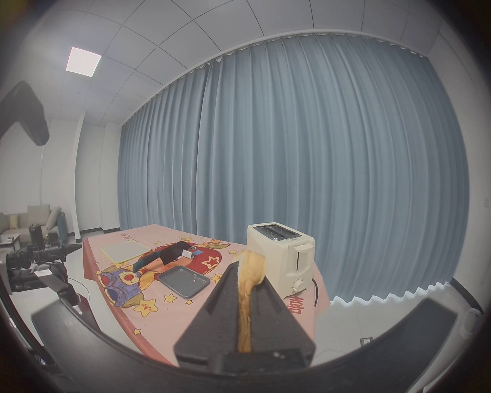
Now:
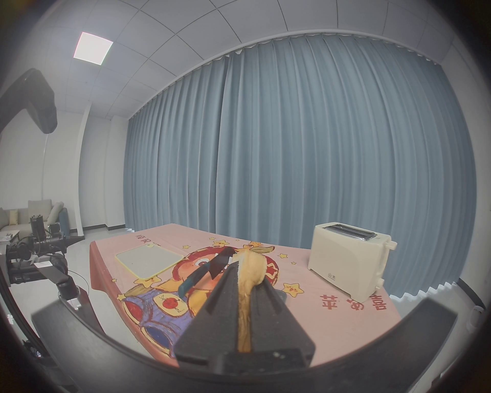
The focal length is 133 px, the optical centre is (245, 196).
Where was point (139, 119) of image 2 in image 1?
[131, 125]
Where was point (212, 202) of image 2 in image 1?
[193, 204]
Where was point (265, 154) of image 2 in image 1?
[238, 158]
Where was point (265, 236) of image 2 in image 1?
[240, 236]
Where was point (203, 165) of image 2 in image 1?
[185, 170]
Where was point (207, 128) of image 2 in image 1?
[189, 135]
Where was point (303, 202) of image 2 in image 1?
[272, 202]
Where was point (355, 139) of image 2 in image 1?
[325, 139]
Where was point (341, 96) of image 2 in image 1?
[311, 97]
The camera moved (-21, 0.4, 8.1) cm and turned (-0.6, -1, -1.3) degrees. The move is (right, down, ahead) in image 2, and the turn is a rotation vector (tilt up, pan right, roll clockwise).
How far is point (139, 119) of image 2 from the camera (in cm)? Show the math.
Same point in image 1: (131, 125)
Lens distortion: too large to triangulate
Estimated depth ~ 220.3 cm
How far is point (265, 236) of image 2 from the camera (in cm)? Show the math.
Same point in image 1: (240, 236)
Lens distortion: small
Corrected for the turn = (240, 236) rotated by (0.6, 1, 1.3) degrees = (241, 234)
Disparity in x = 241 - 265 = -24 px
Pixels from centre = 241 - 245 = -4 px
Depth = (focal length * move right - pixels from centre * move ahead) / disparity = (133 * (-21) - (-4) * 8.1) / (-24) = (-2793 - (-32.4)) / (-24) = -2760.6 / (-24) = 115.0 cm
